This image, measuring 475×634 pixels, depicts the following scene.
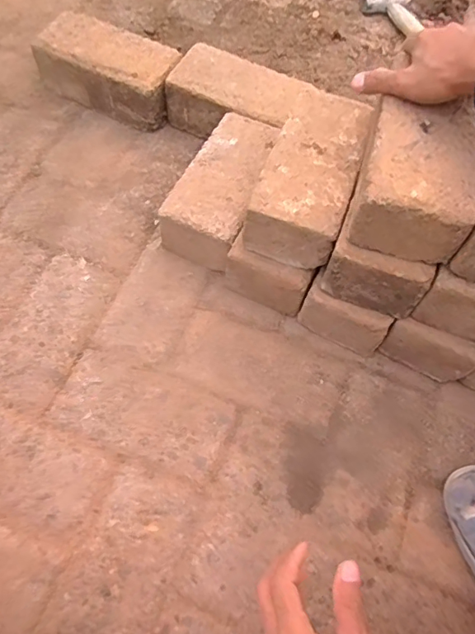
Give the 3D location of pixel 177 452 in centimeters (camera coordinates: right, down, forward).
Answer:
(-6.9, 15.6, 54.4)

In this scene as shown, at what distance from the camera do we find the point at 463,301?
48.6 cm

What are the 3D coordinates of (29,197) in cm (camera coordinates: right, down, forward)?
(-30.2, -17.3, 70.3)

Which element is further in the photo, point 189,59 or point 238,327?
point 189,59

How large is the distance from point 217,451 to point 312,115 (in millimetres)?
407

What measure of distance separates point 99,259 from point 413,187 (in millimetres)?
417

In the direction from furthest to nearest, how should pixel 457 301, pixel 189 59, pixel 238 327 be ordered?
pixel 189 59 → pixel 238 327 → pixel 457 301

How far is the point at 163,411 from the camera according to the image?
22.33 inches

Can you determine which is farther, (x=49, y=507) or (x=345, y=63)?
(x=345, y=63)

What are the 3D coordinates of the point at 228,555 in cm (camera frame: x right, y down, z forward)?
(-1.0, 25.3, 49.8)

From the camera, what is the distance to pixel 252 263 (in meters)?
0.572

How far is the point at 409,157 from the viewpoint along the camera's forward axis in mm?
444

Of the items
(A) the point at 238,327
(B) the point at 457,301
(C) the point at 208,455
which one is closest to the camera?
(B) the point at 457,301

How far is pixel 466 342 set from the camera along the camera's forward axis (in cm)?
53.2

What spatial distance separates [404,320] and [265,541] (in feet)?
0.946

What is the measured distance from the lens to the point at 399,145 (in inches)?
17.64

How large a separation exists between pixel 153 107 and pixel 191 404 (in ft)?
1.480

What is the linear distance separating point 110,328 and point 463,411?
0.453 m

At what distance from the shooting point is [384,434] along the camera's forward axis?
56.7 centimetres

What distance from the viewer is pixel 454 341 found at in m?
0.533

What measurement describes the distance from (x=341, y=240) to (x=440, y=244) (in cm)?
9.4

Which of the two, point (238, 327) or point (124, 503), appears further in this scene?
point (238, 327)

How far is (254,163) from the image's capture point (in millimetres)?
635
